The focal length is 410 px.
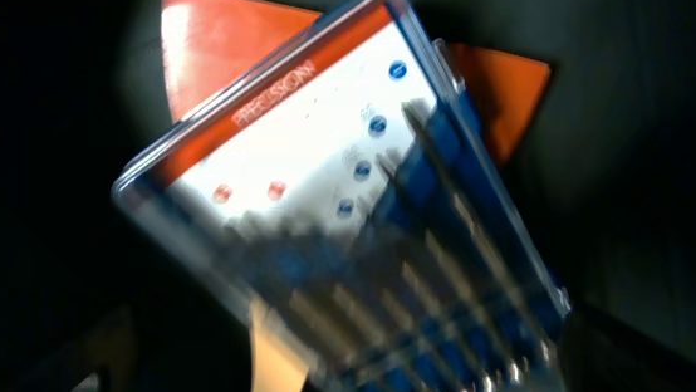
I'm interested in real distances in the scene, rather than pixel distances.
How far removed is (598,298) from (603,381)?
0.236 feet

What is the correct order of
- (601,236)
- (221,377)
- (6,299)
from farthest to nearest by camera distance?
(221,377) → (601,236) → (6,299)

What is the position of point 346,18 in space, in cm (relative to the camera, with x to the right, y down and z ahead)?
(0.0, -3.7, 8.5)

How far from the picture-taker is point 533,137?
4.86 inches

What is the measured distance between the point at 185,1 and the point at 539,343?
0.146 metres

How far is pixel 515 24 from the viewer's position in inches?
4.40

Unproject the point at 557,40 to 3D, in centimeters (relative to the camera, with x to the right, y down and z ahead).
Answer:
(5.7, -4.2, 11.3)

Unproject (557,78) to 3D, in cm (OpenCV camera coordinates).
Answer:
(5.9, -3.3, 11.7)

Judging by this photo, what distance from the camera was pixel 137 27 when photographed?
11.7 cm

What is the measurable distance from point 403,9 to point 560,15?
5.3 cm

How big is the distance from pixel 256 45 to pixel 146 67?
3.9 centimetres

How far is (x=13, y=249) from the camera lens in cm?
11.2

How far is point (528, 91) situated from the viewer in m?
0.114

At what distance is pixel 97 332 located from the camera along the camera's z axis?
0.248 feet

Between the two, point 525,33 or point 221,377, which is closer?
point 525,33

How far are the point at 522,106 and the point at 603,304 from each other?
0.078 meters

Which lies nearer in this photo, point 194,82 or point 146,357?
point 194,82

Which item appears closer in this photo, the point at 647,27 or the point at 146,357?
the point at 647,27

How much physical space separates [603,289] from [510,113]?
0.072m

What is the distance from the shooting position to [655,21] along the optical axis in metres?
0.110

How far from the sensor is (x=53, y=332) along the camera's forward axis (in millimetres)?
117

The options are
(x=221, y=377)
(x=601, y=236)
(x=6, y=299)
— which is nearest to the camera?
(x=6, y=299)

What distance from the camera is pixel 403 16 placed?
0.085 metres
